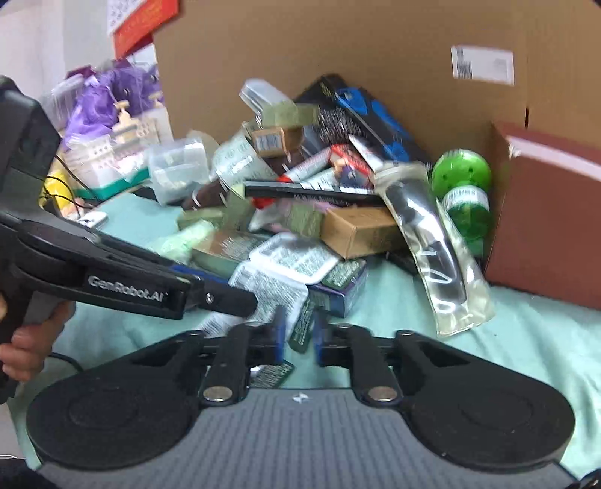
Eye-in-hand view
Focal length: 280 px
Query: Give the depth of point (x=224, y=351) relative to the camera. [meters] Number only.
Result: 0.077
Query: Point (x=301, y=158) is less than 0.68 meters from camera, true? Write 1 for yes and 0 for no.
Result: 1
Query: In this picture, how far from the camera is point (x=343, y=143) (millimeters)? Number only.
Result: 287
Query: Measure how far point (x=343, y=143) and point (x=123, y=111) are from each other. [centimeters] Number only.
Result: 60.2
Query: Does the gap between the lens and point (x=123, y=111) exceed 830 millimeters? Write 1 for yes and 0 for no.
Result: 0
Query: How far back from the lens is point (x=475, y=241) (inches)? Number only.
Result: 8.2
